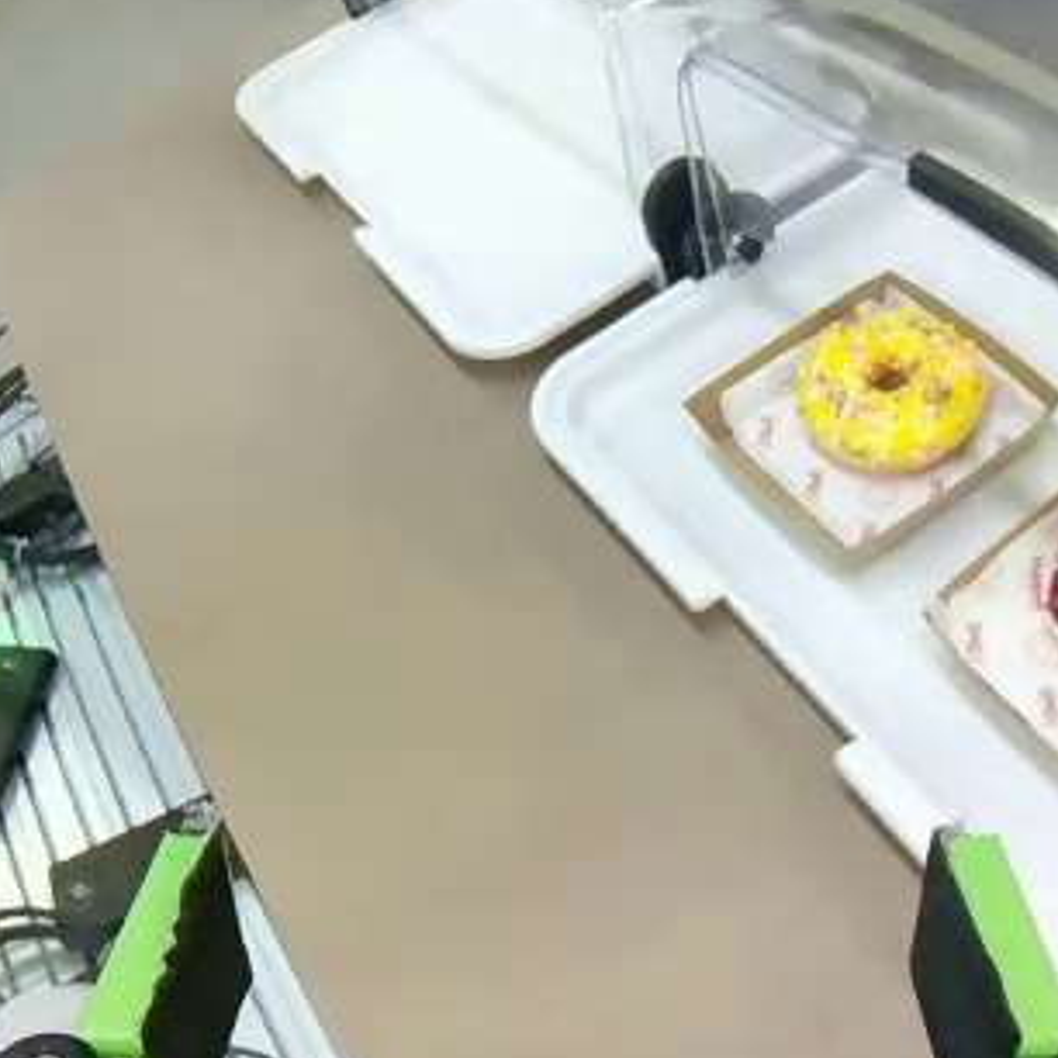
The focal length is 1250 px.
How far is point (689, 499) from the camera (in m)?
0.618
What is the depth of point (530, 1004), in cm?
49.7
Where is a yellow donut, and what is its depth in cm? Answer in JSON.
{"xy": [893, 388], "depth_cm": 60.4}
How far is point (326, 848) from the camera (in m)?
0.568
